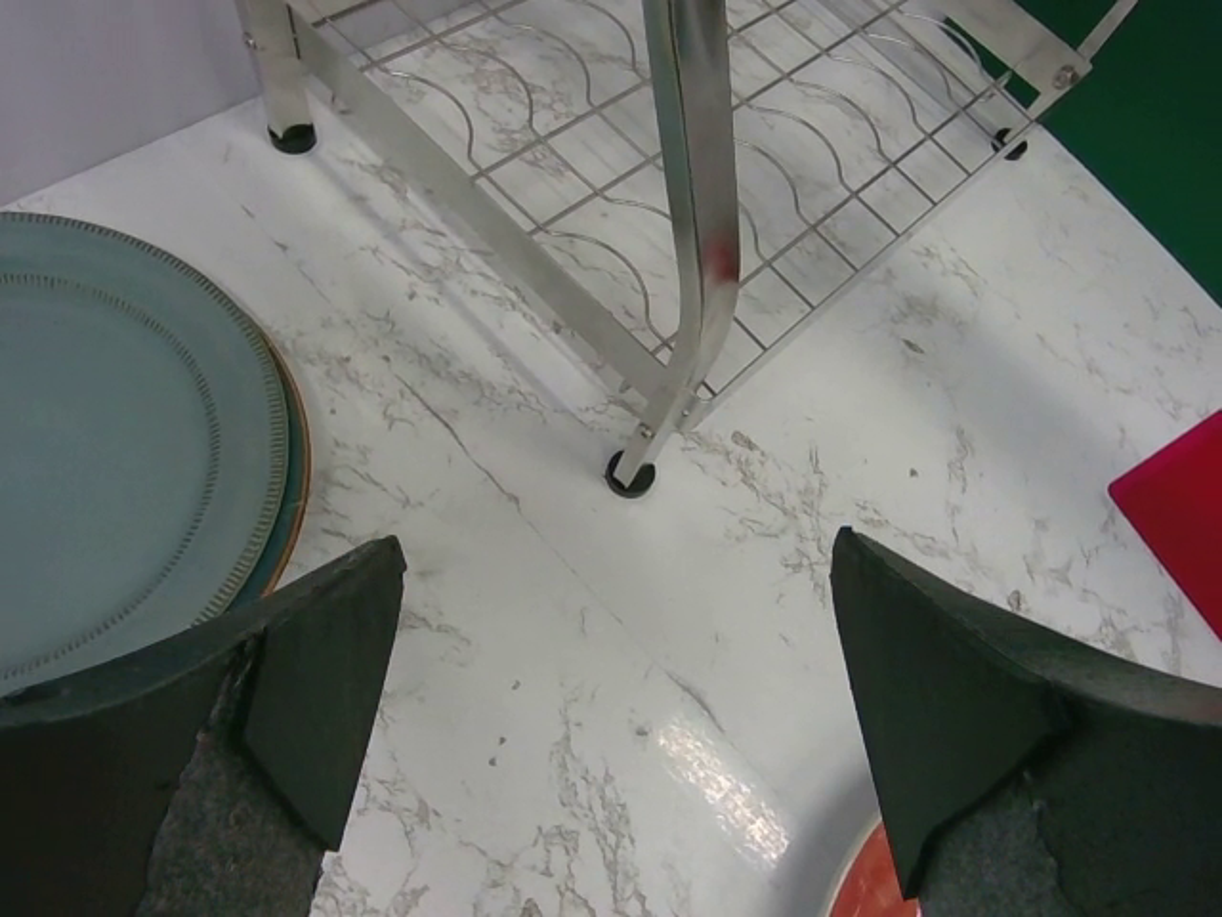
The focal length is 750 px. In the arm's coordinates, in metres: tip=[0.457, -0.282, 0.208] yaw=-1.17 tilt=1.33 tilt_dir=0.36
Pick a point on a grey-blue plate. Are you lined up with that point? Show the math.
Grey-blue plate: pixel (142, 396)
Spot straight below the gripper: (540, 695)
Offset right in the picture: about -0.173 m
Offset up in the picture: about 0.109 m
Picture right, in the arm's axes = (cos(yaw), sin(yaw)) = (cos(-1.17), sin(-1.17)) = (0.390, -0.921)
Picture up, in the arm's axes = (-sin(yaw), cos(yaw)) = (0.921, 0.390)
Move = offset right * picture right + offset up * picture up = -0.173 * (0.390, -0.921) + 0.109 * (0.921, 0.390) = (0.033, 0.202) m
Target = tip + move = (0.457, -0.282) + (0.033, 0.202) = (0.490, -0.080) m
Distance to move = sqrt(0.033^2 + 0.202^2) = 0.205 m
Lined up (within 0.02 m)? 0.205 >= 0.02, so no
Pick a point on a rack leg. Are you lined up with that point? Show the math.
Rack leg: pixel (281, 48)
Spot straight below the gripper: (540, 695)
Offset right in the picture: about -0.144 m
Offset up in the picture: about 0.284 m
Picture right, in the arm's axes = (cos(yaw), sin(yaw)) = (cos(-1.17), sin(-1.17)) = (0.390, -0.921)
Picture up, in the arm's axes = (-sin(yaw), cos(yaw)) = (0.921, 0.390)
Move = offset right * picture right + offset up * picture up = -0.144 * (0.390, -0.921) + 0.284 * (0.921, 0.390) = (0.205, 0.243) m
Target = tip + move = (0.457, -0.282) + (0.205, 0.243) = (0.662, -0.039) m
Distance to move = sqrt(0.205^2 + 0.243^2) = 0.318 m
Lined up (within 0.02 m)? 0.318 >= 0.02, so no
